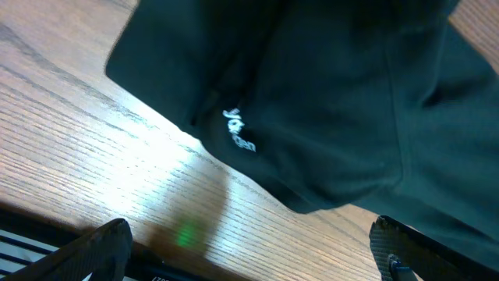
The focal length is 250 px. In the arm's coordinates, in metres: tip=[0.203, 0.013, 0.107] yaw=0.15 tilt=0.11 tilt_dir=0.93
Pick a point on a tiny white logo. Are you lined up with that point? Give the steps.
Tiny white logo: pixel (235, 124)
Going straight down, the gripper lands at: (239, 131)
Gap right in the picture ≈ -0.003 m
Gap up in the picture ≈ 0.006 m
Picture right, in the arm's axes = (cos(yaw), sin(yaw)) = (cos(0.15), sin(0.15)) = (0.989, 0.149)
Picture up, in the arm's axes = (-sin(yaw), cos(yaw)) = (-0.149, 0.989)
Move = gap right × picture right + gap up × picture up = -0.003 × (0.989, 0.149) + 0.006 × (-0.149, 0.989) = (-0.004, 0.005) m
Goal = tip + move = (0.203, 0.013) + (-0.004, 0.005) = (0.199, 0.018) m
Length of the move = √((-0.004)² + 0.005²) = 0.006 m
Lined up (within 0.02 m)? 0.006 < 0.02, so yes
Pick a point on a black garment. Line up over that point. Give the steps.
Black garment: pixel (359, 86)
Going straight down, the gripper lands at: (239, 131)
Gap right in the picture ≈ 0.093 m
Gap up in the picture ≈ 0.035 m
Picture right, in the arm's axes = (cos(yaw), sin(yaw)) = (cos(0.15), sin(0.15)) = (0.989, 0.149)
Picture up, in the arm's axes = (-sin(yaw), cos(yaw)) = (-0.149, 0.989)
Move = gap right × picture right + gap up × picture up = 0.093 × (0.989, 0.149) + 0.035 × (-0.149, 0.989) = (0.087, 0.048) m
Goal = tip + move = (0.203, 0.013) + (0.087, 0.048) = (0.290, 0.061) m
Length of the move = √(0.087² + 0.048²) = 0.099 m
Already lined up (within 0.02 m)? 0.099 ≥ 0.02, so no
